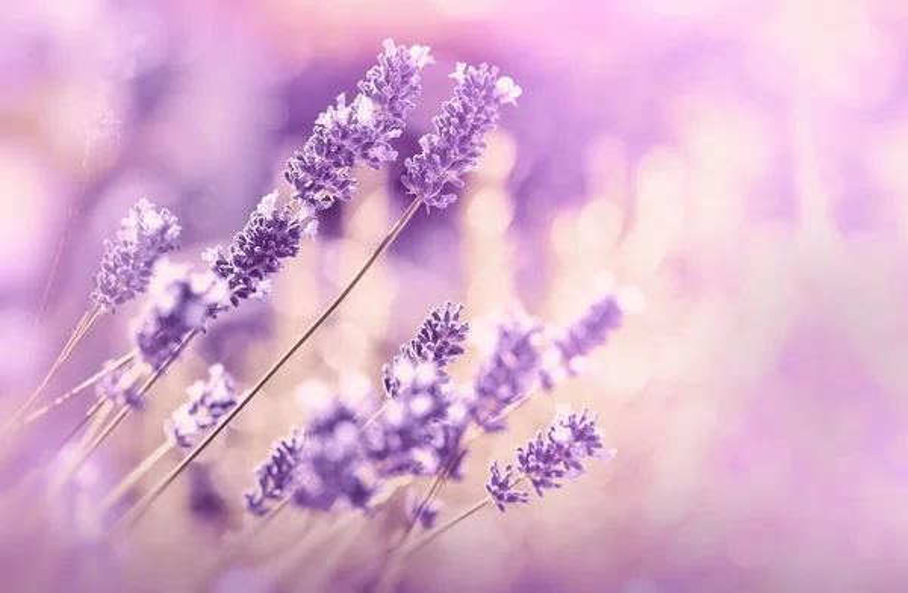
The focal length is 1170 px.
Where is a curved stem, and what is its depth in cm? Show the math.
Location: (268, 375)
Opposite edges: (126, 527), (419, 200)
Size in the image = √((419 - 126)² + (527 - 200)²) = 439 px
Actual size ≈ 9.4 cm
Distance from the camera = focal length × actual size / size in the image = 1170 × 9.4 / 439 = 25.1 cm
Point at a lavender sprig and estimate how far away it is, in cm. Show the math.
Location: (357, 129)
Opposite edges: (301, 201), (422, 47)
Size in the image = √((422 - 301)² + (201 - 47)²) = 196 px
Actual size ≈ 4.2 cm
Distance from the camera = focal length × actual size / size in the image = 1170 × 4.2 / 196 = 25.1 cm
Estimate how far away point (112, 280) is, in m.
0.256
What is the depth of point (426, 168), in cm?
25.3
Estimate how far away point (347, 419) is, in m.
0.214
